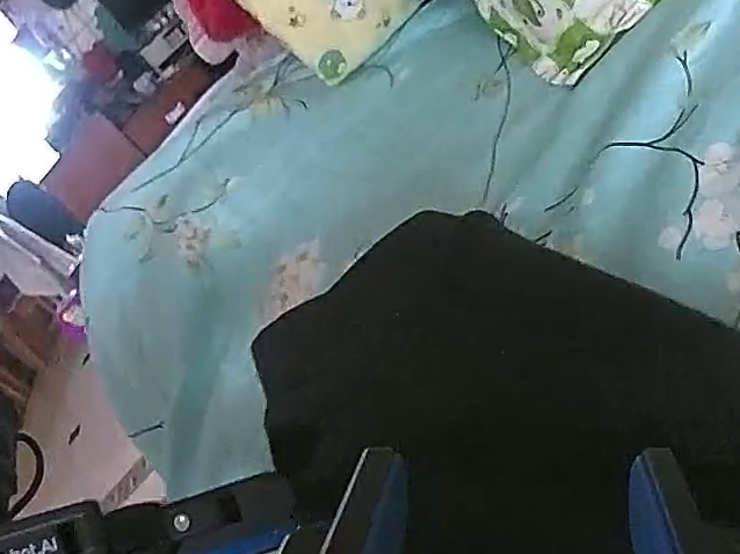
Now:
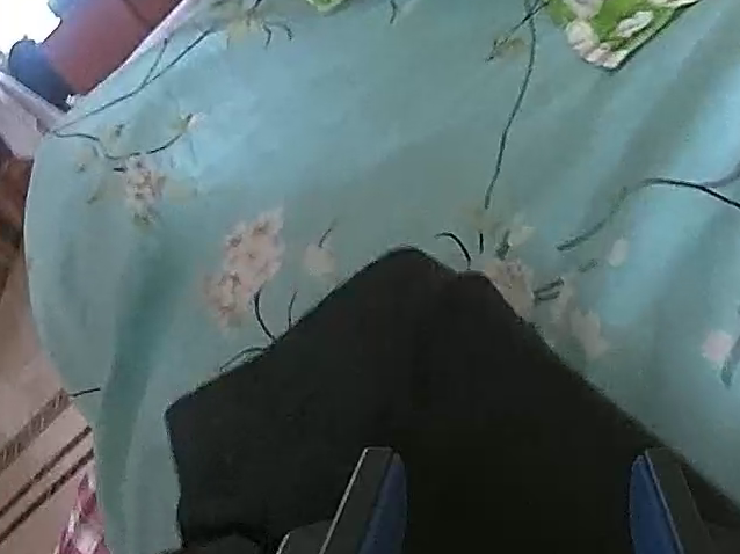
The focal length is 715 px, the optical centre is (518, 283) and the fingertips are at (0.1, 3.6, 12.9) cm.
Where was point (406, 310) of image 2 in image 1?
[432, 246]
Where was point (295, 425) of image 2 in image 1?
[357, 335]
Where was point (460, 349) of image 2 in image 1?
[480, 264]
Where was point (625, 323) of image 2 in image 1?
[602, 238]
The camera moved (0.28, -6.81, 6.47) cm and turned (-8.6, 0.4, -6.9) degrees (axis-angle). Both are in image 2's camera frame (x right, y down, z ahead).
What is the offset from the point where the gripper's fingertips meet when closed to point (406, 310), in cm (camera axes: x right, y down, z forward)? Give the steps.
Match in image 1: (432, 246)
Lens distortion: small
With the camera's turn undone = (432, 246) rotated by (8.6, -0.4, 6.9) degrees = (437, 126)
Parallax in y = 126 - 310 = -184 px
Pixels from centre = 126 - 283 = -157 px
Depth = (focal length * move down - pixels from centre * move ahead) / parallax = (715 * (-6.81) - (-157) * 6.47) / (-184) = (-4869.15 - (-1015.79)) / (-184) = -3853.36 / (-184) = 20.9 cm
Right of the camera = (x - centre x) * depth / focal length = (406 - 518) * 20.9 / 715 = -3.3 cm
Down from the camera = (y - centre y) * depth / focal length = (310 - 283) * 20.9 / 715 = 0.8 cm
Offset = (right, down, depth) - fingertips = (-3.3, 0.8, 20.9) - (0.1, 3.6, 12.9) = (-3.4, -2.8, 8.0) cm
Between the fingers? no
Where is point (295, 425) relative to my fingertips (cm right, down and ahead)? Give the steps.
Match in image 1: (357, 335)
Lens distortion: small
With the camera's turn undone = (357, 335) rotated by (8.6, -0.4, 6.9) degrees = (353, 208)
Parallax in y = 208 - 425 = -217 px
Pixels from centre = 208 - 283 = -75 px
Depth = (focal length * move down - pixels from centre * move ahead) / parallax = (715 * (-6.81) - (-75) * 6.47) / (-217) = (-4869.15 - (-485.25)) / (-217) = -4383.9 / (-217) = 20.2 cm
Right of the camera ≈ -6.6 cm
Down from the camera ≈ 4.2 cm
Offset = (right, down, depth) - fingertips = (-6.6, 4.2, 20.2) - (0.1, 3.6, 12.9) = (-6.7, 0.6, 7.3) cm
Between the fingers? no
